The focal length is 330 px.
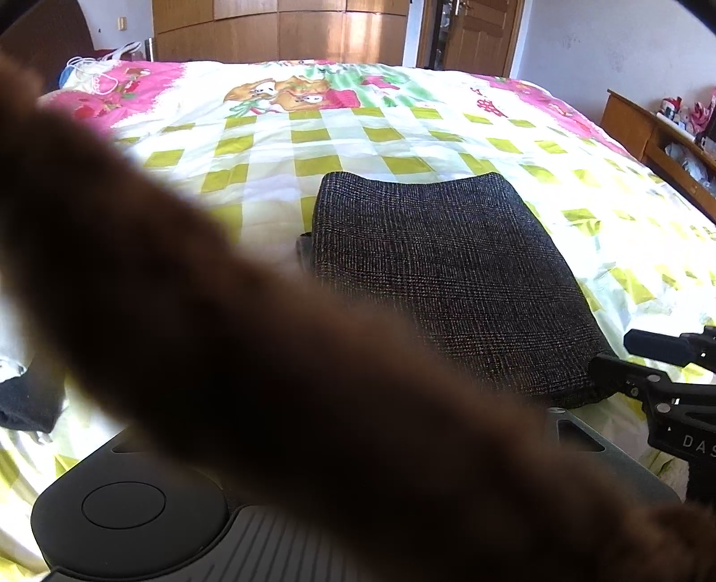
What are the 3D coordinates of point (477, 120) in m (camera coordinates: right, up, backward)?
(0.236, 0.374, -0.552)

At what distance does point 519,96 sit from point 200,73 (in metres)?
1.00

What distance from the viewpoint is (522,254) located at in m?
0.25

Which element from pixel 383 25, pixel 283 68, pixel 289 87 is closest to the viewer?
pixel 289 87

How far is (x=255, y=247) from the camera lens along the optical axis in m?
0.27

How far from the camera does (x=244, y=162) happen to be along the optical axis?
0.37 m

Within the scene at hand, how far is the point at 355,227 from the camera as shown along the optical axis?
0.749ft

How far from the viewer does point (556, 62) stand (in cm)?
176.9

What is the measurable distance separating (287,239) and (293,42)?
2.13 meters

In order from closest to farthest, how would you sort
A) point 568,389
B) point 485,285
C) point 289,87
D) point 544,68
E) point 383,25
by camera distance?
1. point 568,389
2. point 485,285
3. point 289,87
4. point 383,25
5. point 544,68

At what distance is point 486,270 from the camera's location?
230 mm

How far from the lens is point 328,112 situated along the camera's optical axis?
51.0cm

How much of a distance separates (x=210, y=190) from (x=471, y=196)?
270 mm

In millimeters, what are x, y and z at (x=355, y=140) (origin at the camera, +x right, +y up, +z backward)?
(-2, 239, -429)

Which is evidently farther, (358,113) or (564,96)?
(564,96)

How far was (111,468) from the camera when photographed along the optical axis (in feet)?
0.18

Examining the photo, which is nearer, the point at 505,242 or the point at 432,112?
the point at 505,242

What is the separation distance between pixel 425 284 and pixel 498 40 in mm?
3160

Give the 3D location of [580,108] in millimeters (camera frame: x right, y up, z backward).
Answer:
(1640, 1486, -1710)

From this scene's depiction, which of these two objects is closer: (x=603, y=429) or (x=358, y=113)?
(x=603, y=429)

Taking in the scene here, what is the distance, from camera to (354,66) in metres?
0.90

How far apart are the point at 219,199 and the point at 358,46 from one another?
2116 mm

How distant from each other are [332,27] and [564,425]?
235.1 cm
